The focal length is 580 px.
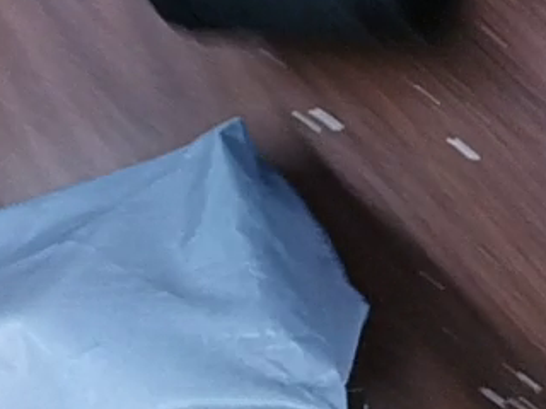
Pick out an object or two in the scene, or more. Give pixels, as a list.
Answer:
- grey zip pouch (77, 357)

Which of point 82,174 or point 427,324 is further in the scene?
point 82,174

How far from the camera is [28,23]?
0.772ft

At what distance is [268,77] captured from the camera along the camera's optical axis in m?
0.213

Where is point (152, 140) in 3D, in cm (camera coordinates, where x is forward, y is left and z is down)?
(21.4, 4.5, -2.4)

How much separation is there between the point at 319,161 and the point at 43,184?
10.9 cm

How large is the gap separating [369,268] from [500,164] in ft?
0.196

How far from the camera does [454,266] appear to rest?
0.190 m

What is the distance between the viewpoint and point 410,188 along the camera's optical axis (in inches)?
7.77

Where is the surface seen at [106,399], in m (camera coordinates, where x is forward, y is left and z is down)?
(0.103, 0.032, 0.037)

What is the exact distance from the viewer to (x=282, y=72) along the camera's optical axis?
0.697 ft

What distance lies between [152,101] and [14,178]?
6.6 centimetres

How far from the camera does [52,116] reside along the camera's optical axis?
22.4 centimetres

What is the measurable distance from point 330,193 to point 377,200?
1.7 cm

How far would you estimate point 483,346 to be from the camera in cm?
18.4

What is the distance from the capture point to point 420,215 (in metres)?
0.195

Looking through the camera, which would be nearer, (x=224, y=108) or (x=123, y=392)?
(x=123, y=392)

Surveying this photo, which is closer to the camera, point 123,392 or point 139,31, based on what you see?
point 123,392
